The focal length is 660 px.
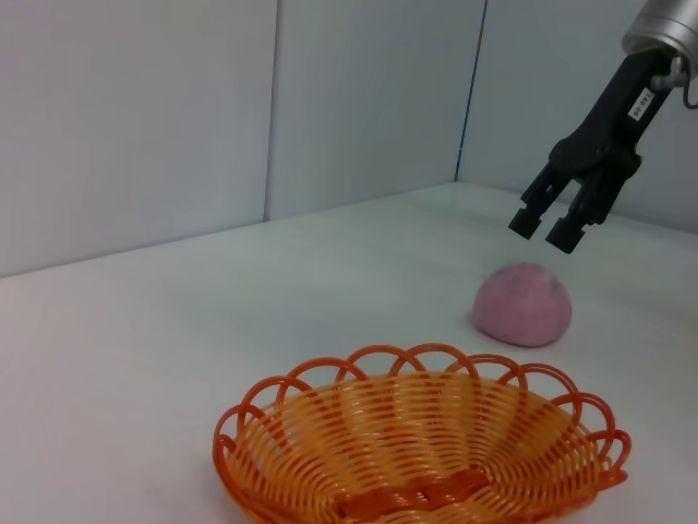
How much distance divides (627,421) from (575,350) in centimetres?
8.4

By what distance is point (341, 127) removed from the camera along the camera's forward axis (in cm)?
69.6

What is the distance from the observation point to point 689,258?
67.8 cm

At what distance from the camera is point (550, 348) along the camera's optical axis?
0.439m

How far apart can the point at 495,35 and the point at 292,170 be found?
37.8cm

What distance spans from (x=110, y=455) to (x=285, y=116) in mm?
405

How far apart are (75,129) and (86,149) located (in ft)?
0.055

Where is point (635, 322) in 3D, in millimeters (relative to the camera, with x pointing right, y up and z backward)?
(218, -43, -498)

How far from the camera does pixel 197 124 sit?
55.0cm

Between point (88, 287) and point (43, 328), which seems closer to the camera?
point (43, 328)

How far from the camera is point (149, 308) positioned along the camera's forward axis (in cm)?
43.7

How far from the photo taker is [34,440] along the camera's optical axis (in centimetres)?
29.7

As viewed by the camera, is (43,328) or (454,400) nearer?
(454,400)

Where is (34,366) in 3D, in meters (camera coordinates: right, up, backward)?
(-0.163, -0.054, -0.356)

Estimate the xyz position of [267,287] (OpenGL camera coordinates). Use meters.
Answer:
(-0.054, -0.017, -0.489)

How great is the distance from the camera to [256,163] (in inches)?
24.20

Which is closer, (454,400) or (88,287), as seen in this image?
(454,400)

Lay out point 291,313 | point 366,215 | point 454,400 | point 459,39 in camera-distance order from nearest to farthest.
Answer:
1. point 454,400
2. point 291,313
3. point 366,215
4. point 459,39

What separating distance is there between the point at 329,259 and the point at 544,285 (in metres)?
0.195

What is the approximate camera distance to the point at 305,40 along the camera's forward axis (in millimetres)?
619

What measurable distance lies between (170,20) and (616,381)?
1.316 ft

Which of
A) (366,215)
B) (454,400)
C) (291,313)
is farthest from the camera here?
(366,215)

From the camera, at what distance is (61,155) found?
46.7 cm
